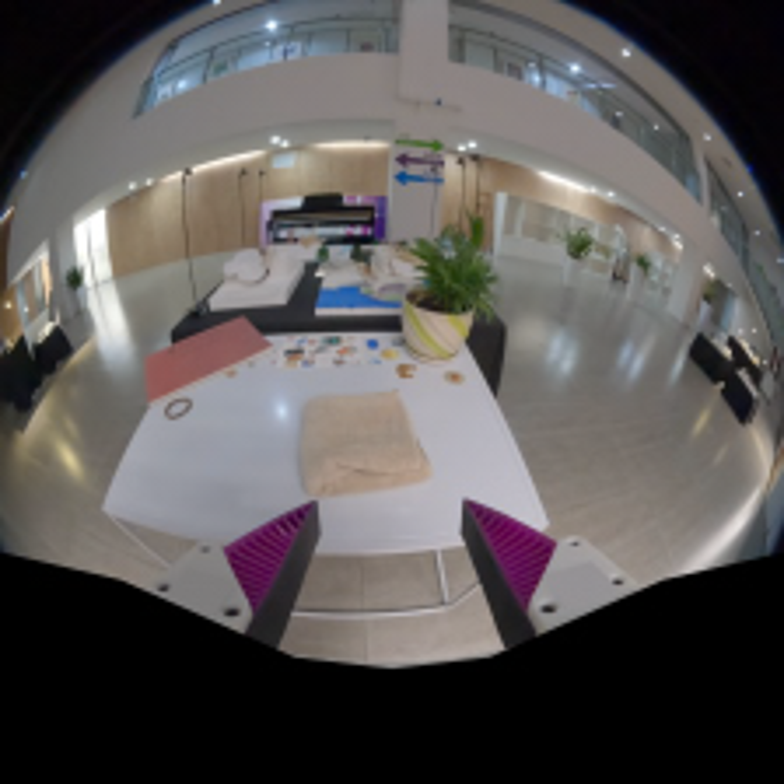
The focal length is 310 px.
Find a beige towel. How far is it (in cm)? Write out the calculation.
Position in the image: (348, 442)
Edges: (301, 448), (416, 440)
Size in pixels = √((416 − 301)² + (448 − 440)²) = 115 px
Physical size ≈ 19.9 cm
Depth = focal length × physical size ÷ size in pixels = 310 × 19.9 ÷ 115 = 53.6 cm
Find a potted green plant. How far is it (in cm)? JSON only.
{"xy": [460, 278], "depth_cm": 61.8}
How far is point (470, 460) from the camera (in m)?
0.525
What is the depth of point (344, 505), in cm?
44.1
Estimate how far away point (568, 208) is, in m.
4.742
